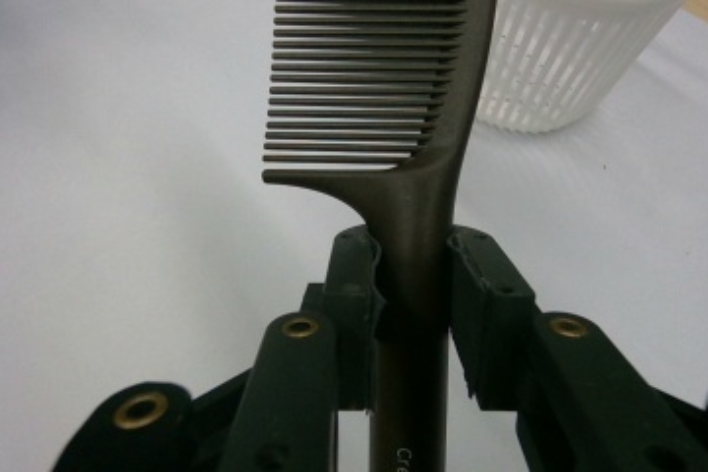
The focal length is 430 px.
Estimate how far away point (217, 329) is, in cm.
19.9
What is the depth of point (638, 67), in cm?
28.3
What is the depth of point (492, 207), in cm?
23.3
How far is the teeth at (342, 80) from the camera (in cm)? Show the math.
True span ≈ 3.8 cm
Edge pixels: (272, 79), (447, 83)
Span in the image = √((447 - 272)² + (83 - 79)²) = 175 px
Depth = focal length × true span / span in the image = 430 × 3.8 / 175 = 9.3 cm
